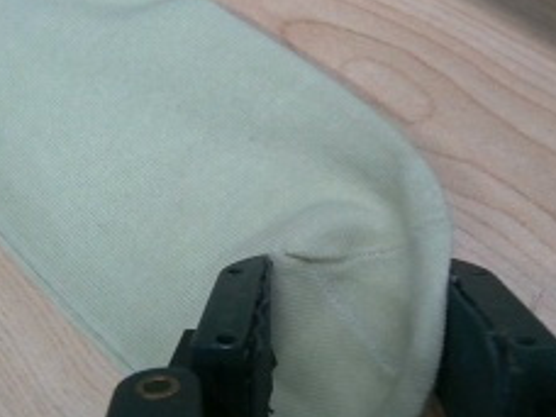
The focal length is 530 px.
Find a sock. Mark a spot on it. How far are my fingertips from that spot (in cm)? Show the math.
Where the fingertips would meet: at (348, 296), depth ≈ 11.2 cm
Sock: at (154, 152), depth ≈ 11.5 cm
Forward = object depth − fingertip depth = 11.5 − 11.2 = 0.3 cm
Right of the fingertips ≈ -4.2 cm
Down from the fingertips ≈ -3.1 cm
Distance = √(forward² + right² + down²) = √(0.3² + (-4.2)² + (-3.1)²) = 5.2 cm
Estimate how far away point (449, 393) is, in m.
0.085
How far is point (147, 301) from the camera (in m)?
0.102
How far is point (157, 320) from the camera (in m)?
0.100
